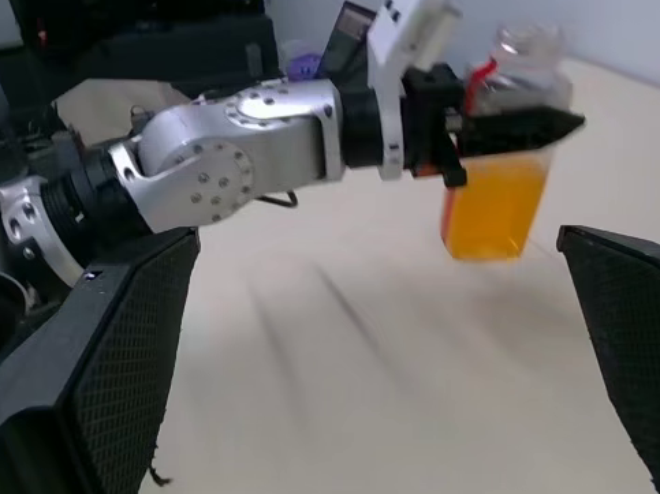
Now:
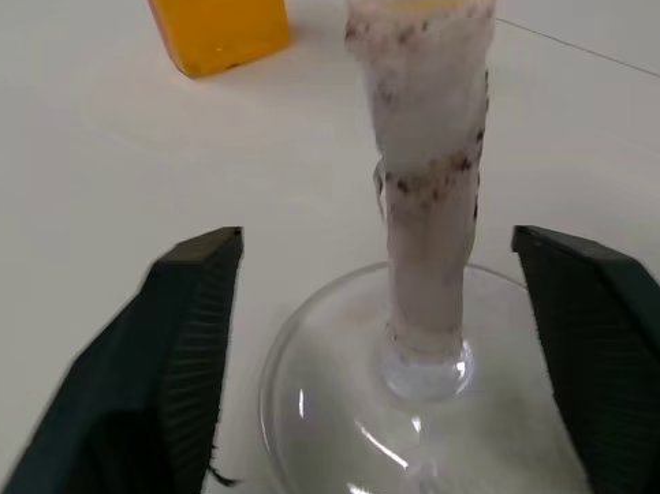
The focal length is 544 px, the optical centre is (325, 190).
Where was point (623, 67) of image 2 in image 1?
out of view
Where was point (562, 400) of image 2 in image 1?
on the gripper
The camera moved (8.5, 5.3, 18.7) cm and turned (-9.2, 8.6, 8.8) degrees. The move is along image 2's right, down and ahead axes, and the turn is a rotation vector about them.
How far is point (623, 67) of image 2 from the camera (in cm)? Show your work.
In image 1: out of view, so can't triangulate
Estimated depth ~ 20.9 cm
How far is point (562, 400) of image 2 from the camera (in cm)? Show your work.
In image 1: it moves with the camera, so can't triangulate
Estimated depth ~ 8.6 cm
